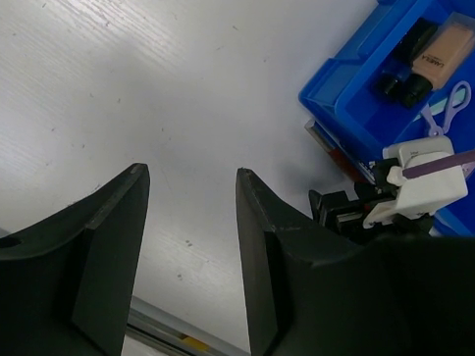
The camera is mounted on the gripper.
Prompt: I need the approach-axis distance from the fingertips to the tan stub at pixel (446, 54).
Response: 7.9 in

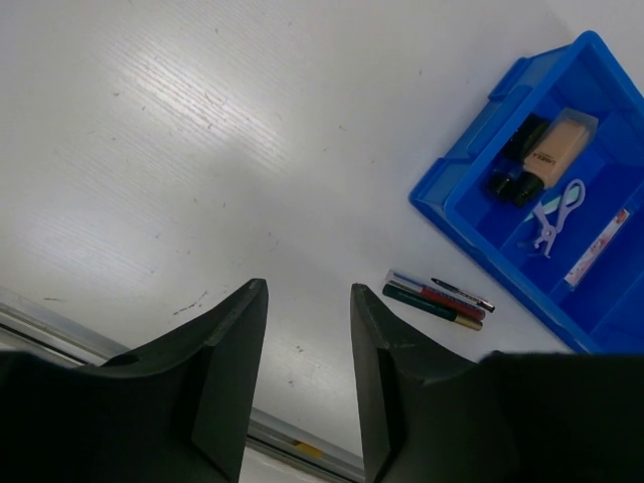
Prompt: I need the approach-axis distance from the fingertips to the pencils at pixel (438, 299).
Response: 6.0 in

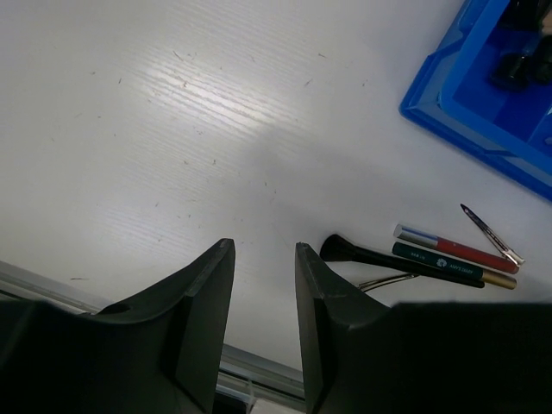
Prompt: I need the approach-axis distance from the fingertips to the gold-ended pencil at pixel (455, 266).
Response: 3.4 in

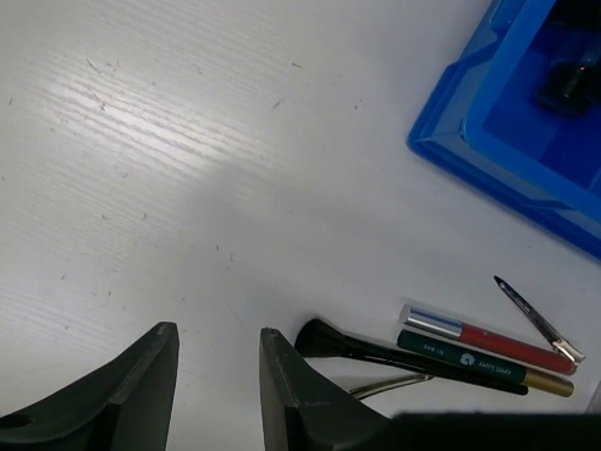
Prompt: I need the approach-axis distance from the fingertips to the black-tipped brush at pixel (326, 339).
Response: 3.8 in

